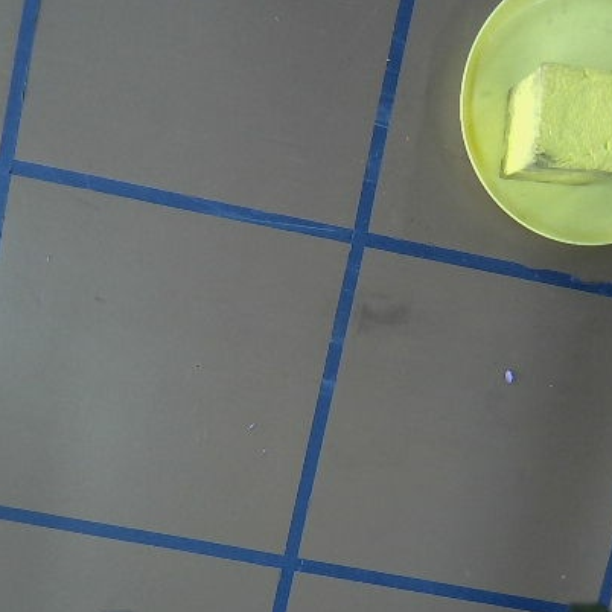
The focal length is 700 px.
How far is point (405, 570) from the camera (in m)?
0.519
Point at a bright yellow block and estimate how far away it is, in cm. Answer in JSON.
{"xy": [568, 110], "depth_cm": 42.2}
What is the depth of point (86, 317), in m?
0.486
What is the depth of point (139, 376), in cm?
49.3
